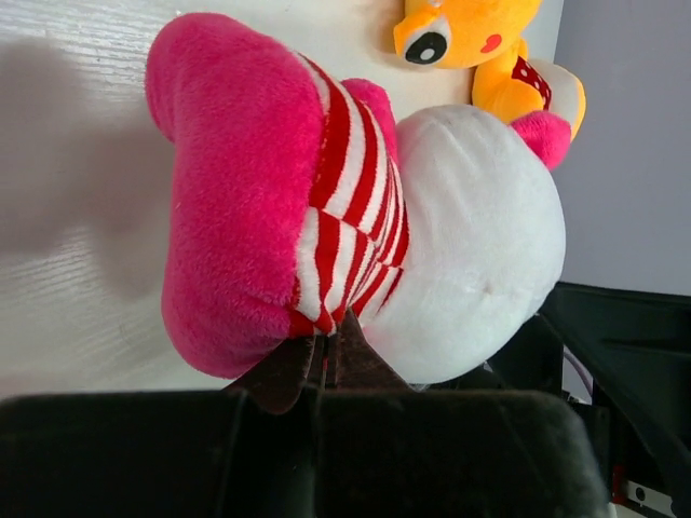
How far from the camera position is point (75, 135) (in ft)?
0.53

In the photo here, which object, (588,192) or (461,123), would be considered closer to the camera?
(461,123)

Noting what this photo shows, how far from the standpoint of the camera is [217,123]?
101 millimetres

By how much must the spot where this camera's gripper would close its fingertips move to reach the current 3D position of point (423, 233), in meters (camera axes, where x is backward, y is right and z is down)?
(0.004, 0.032, -0.027)

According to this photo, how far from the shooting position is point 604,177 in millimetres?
670

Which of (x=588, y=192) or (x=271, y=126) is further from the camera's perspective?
(x=588, y=192)

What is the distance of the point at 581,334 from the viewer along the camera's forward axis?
0.17m

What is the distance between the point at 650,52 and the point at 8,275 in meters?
0.77

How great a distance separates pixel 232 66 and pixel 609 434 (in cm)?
25.3

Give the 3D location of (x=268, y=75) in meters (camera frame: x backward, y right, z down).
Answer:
(-0.100, -0.019, -0.045)

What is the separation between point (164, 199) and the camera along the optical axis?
0.651ft

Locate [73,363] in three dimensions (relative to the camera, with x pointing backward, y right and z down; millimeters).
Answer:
(-183, -120, 43)

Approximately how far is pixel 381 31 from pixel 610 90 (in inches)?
20.33

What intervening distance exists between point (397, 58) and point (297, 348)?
0.928ft

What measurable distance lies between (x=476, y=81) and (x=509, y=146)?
299 millimetres

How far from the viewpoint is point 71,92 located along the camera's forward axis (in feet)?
0.52

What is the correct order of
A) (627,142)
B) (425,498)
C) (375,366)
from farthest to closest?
(627,142), (375,366), (425,498)

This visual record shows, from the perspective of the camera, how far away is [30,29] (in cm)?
14.5

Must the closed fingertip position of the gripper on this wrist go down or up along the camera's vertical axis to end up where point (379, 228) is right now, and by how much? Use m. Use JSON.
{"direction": "up", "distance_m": 0.027}

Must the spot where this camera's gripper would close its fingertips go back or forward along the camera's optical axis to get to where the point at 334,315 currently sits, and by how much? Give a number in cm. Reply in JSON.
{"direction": "back", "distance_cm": 3.5}

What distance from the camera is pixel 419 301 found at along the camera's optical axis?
0.15 meters

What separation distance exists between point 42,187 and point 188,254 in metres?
0.10

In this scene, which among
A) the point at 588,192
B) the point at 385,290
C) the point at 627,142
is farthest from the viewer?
the point at 588,192

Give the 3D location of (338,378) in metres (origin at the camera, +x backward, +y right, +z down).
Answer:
(-0.081, -0.002, 0.022)

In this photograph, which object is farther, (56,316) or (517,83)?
(517,83)

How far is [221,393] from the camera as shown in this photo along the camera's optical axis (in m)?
0.04

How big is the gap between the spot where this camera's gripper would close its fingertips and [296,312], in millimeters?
44
